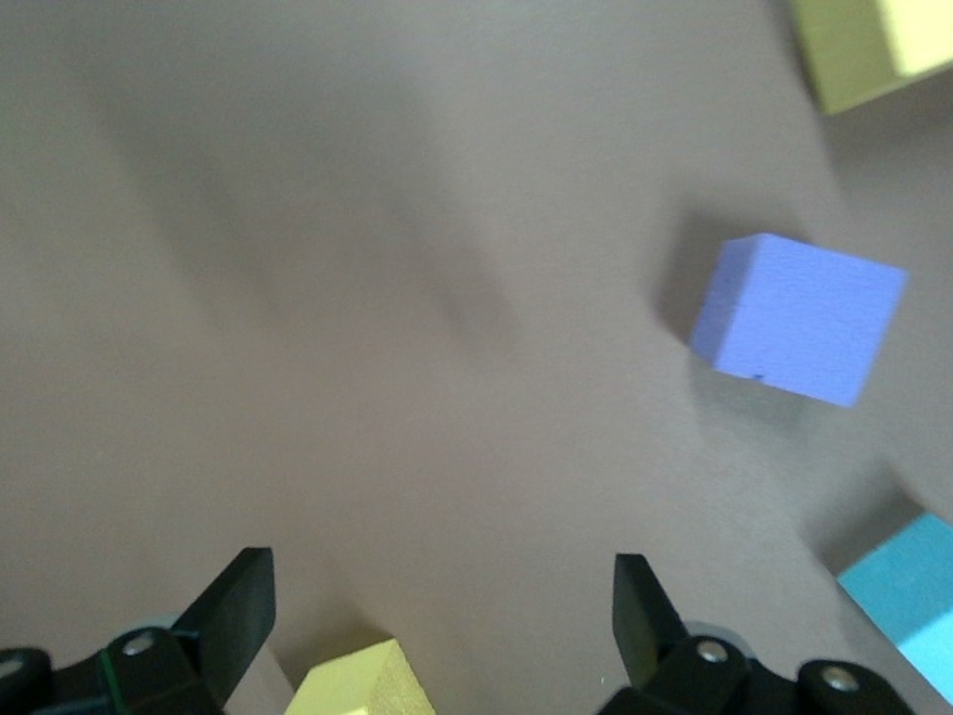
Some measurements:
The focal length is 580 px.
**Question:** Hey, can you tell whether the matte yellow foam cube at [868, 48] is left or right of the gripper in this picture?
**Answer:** right

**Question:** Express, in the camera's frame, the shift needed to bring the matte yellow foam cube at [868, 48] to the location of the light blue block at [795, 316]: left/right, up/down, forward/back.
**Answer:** left: 2.5 cm; down: 10.6 cm; forward: 0.8 cm

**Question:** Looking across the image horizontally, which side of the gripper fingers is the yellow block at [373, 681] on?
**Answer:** left

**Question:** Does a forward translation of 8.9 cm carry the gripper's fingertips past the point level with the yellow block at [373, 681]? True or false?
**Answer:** false

